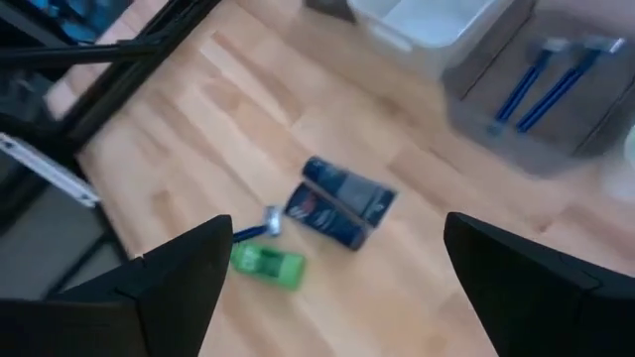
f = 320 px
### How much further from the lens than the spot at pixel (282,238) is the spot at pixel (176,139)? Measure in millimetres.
101 mm

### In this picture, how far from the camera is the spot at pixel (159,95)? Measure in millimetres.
521 mm

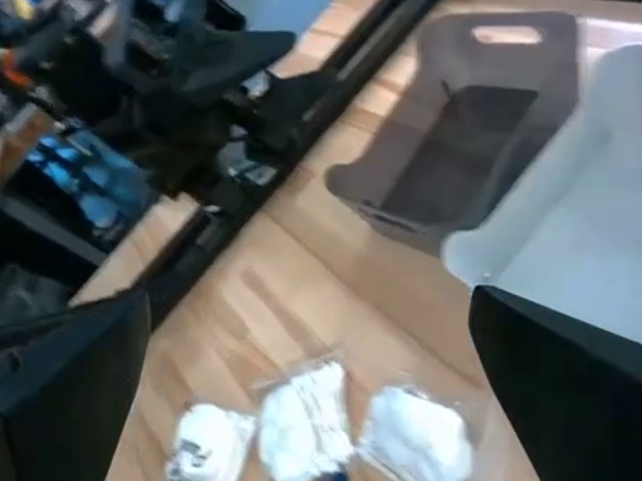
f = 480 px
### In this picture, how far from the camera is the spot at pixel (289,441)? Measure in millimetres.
379 mm

